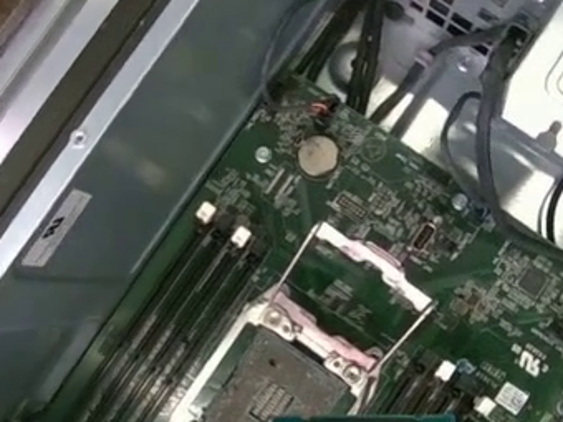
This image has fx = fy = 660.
pixel x=153, y=282 distance from lens: 33.0 centimetres
distance camera to pixel x=230, y=57: 26.2 centimetres
sensor-to-pixel x=393, y=68 distance: 35.1 centimetres
